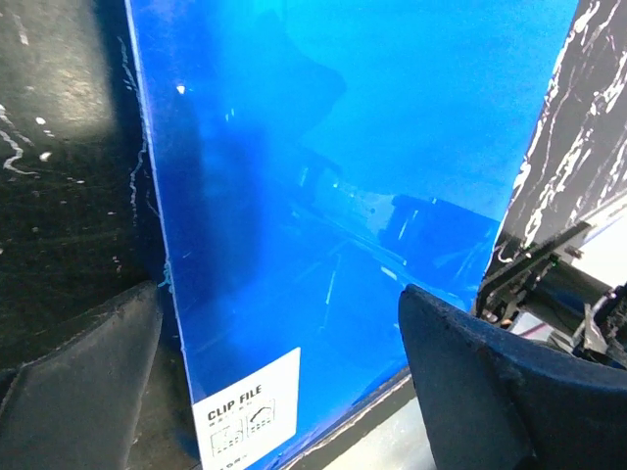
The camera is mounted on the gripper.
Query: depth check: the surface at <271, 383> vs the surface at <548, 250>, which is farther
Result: The surface at <548, 250>
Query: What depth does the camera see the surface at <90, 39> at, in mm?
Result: 98 millimeters
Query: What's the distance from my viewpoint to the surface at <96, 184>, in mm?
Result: 116 millimeters
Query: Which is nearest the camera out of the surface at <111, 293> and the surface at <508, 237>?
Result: The surface at <111, 293>
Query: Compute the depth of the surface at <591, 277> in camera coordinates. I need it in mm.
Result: 416 millimeters
